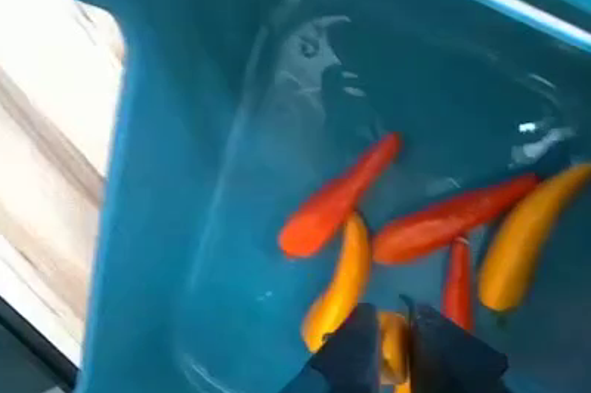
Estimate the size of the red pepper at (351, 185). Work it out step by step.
Actual size ≈ 5.5 cm
Edge pixels: (285, 252), (397, 139)
Size in the image = √((397 − 285)² + (252 − 139)²) = 159 px
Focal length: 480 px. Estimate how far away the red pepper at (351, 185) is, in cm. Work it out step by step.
Distance from the camera = focal length × actual size / size in the image = 480 × 5.5 / 159 = 16.6 cm
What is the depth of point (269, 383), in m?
0.207
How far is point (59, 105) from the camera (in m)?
0.173
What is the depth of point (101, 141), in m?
0.176
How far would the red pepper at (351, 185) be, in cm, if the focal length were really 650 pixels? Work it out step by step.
Distance from the camera = focal length × actual size / size in the image = 650 × 5.5 / 159 = 22.5 cm
